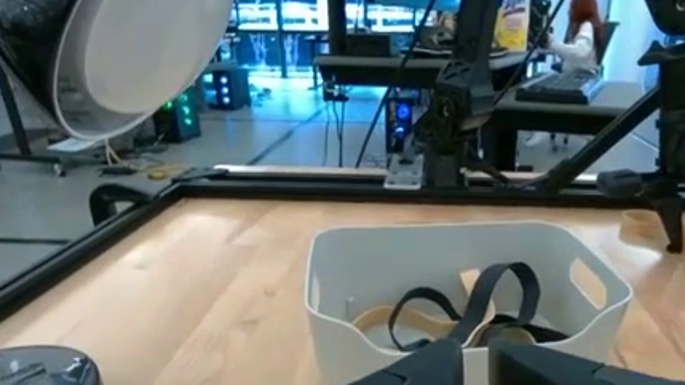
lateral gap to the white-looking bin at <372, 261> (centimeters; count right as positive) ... -4.9
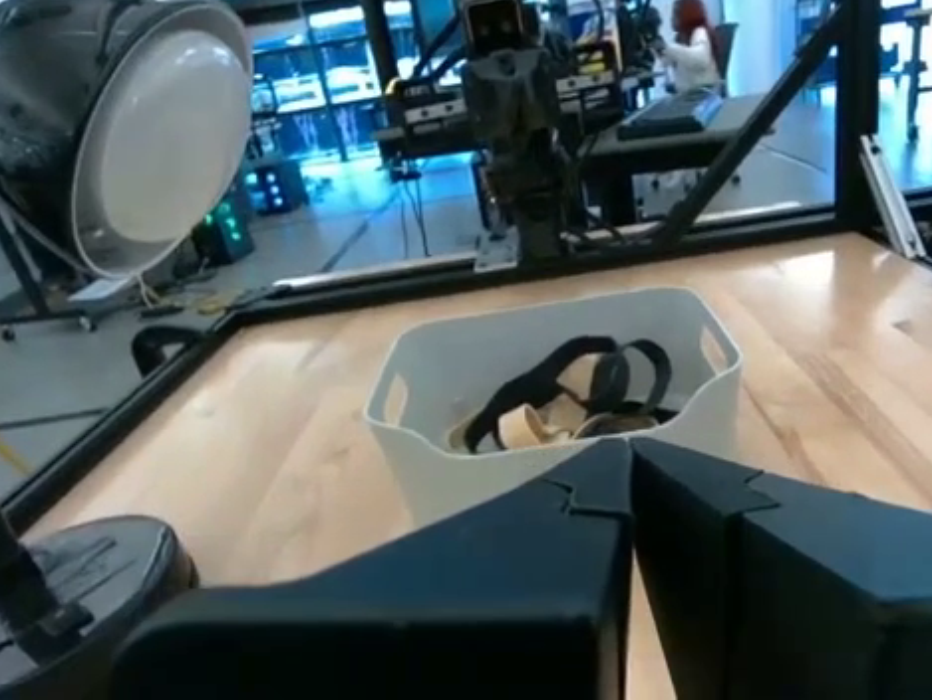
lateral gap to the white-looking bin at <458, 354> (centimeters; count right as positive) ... -8.1
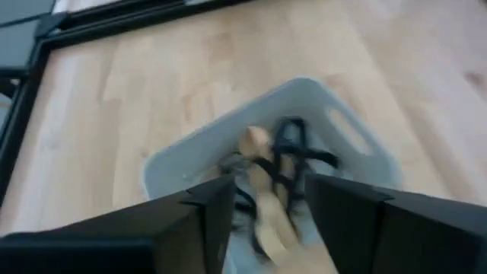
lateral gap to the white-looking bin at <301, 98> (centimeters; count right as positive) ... 4.7
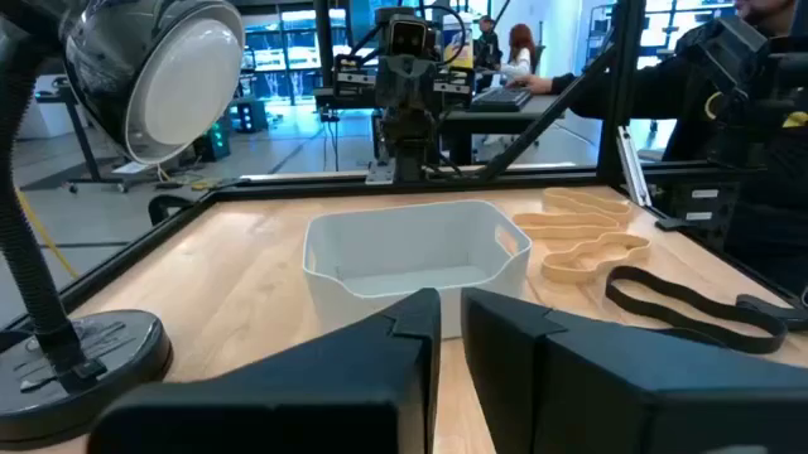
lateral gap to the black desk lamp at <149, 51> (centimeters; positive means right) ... -16.7
